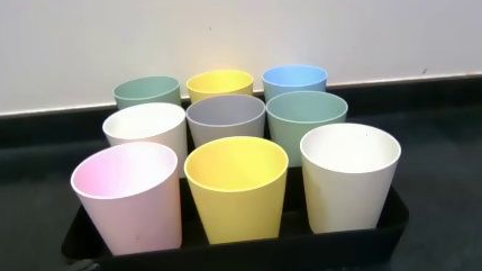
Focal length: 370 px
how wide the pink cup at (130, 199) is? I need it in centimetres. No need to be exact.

7

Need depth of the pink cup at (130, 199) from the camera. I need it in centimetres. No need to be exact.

24

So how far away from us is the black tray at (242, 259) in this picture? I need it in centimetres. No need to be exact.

27

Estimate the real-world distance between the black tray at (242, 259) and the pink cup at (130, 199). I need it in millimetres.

91

